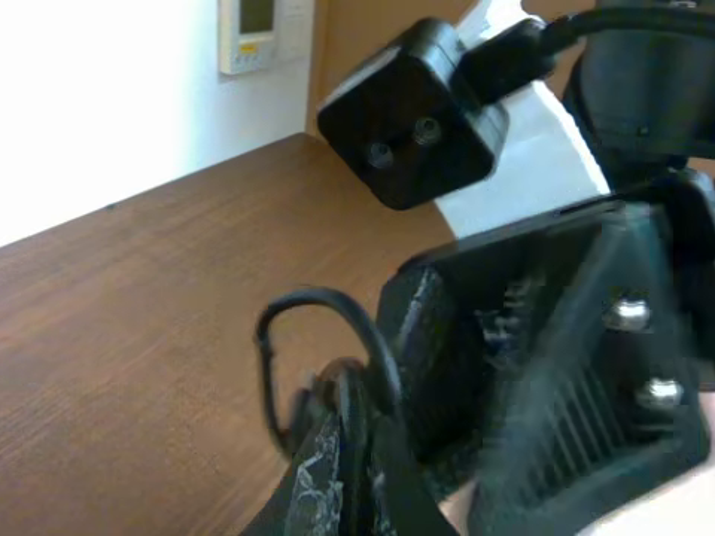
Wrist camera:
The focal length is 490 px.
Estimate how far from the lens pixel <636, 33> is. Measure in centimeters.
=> Roughly 16.1 centimeters.
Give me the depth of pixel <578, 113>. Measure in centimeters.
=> Roughly 18.5 centimeters.
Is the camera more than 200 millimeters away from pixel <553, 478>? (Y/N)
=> N.
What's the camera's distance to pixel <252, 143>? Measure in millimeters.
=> Roughly 838 millimeters.
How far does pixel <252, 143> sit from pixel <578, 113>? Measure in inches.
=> Roughly 28.4 inches.
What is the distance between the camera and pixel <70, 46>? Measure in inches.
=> Roughly 20.2 inches.
